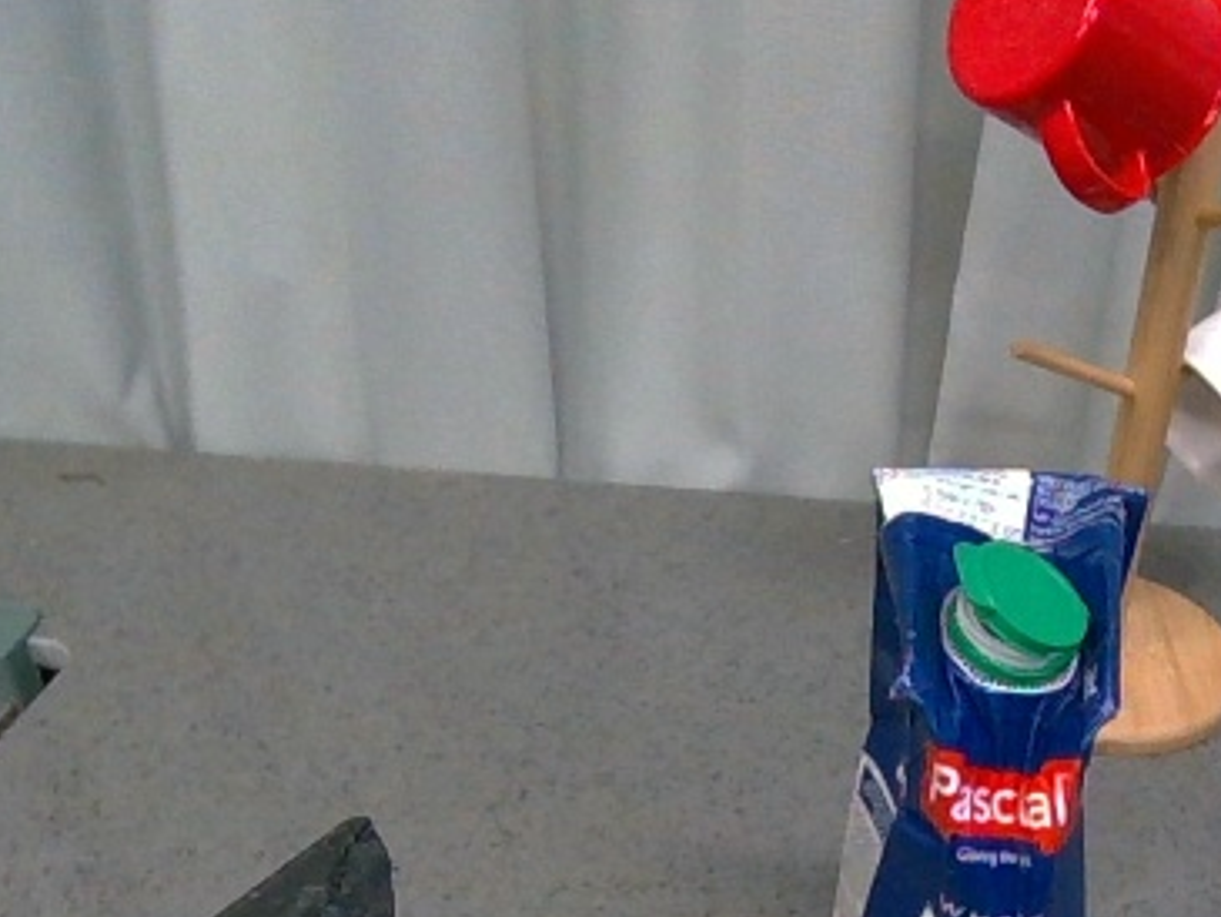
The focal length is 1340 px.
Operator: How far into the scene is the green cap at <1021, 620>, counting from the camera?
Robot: 288 mm
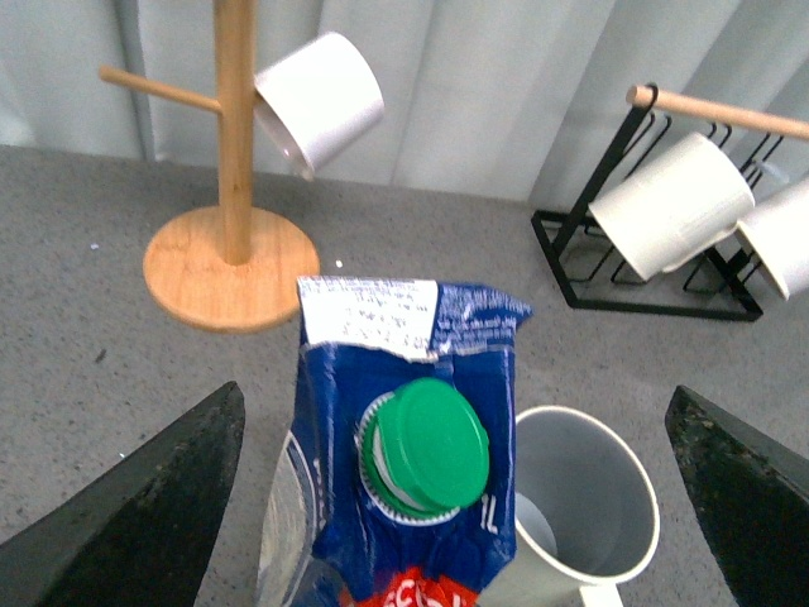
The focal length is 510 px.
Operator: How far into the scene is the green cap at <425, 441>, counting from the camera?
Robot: 108 mm
